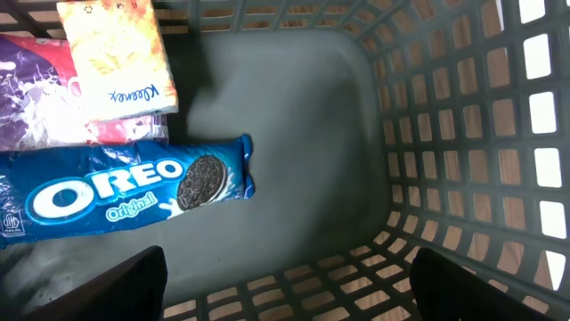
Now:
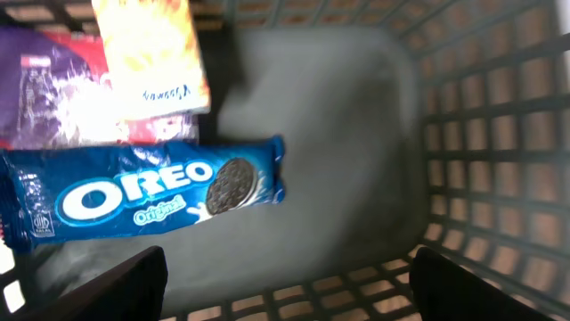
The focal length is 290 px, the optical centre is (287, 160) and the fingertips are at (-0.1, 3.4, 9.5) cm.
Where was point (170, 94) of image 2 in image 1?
[138, 96]
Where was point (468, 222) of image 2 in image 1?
[422, 207]
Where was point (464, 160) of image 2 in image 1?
[416, 151]
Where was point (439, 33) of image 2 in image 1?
[389, 37]
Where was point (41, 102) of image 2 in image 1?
[7, 104]
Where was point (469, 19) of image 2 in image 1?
[413, 24]
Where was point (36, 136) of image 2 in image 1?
[3, 139]
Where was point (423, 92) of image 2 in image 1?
[378, 91]
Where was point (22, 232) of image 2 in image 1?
out of view
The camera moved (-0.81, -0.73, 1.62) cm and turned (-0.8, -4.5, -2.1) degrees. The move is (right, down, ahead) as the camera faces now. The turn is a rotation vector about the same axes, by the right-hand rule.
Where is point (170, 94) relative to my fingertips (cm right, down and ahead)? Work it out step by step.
In image 1: (138, 96)
Lens distortion: small
Corrected for the turn = (138, 96) rotated by (0.8, 4.5, 2.1) degrees = (168, 89)
Parallax in y = 89 - 94 = -5 px, too small to triangulate
Estimated depth ~ 16.6 cm
Right of the camera = (x - centre x) * depth / focal length = (170 - 287) * 16.6 / 290 = -6.7 cm
Down from the camera = (y - centre y) * depth / focal length = (94 - 160) * 16.6 / 290 = -3.8 cm
From the fingertips = (right, down, depth) - fingertips = (-6.7, -3.8, 16.6) - (-0.1, 3.4, 9.5) = (-6.6, -7.2, 7.1) cm
Would closing now pinch that exact spot? no
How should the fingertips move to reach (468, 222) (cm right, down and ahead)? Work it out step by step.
In image 1: (422, 207)
Lens distortion: small
Corrected for the turn = (422, 207) rotated by (0.8, 4.5, 2.1) degrees = (449, 210)
Parallax in x = 449 - 468 = -19 px
Pixels from centre = 449 - 287 = 162 px
Depth = (focal length * move right - pixels from centre * move ahead) / parallax = (290 * (-0.81) - 162 * 1.62) / (-19) = (-234.9 - 262.44) / (-19) = -497.34 / (-19) = 26.2 cm
Right of the camera = (x - centre x) * depth / focal length = (468 - 287) * 26.2 / 290 = 16.4 cm
Down from the camera = (y - centre y) * depth / focal length = (222 - 160) * 26.2 / 290 = 5.6 cm
From the fingertips = (right, down, depth) - fingertips = (16.4, 5.6, 26.2) - (-0.1, 3.4, 9.5) = (16.5, 2.2, 16.7) cm
Would closing now pinch that exact spot? no
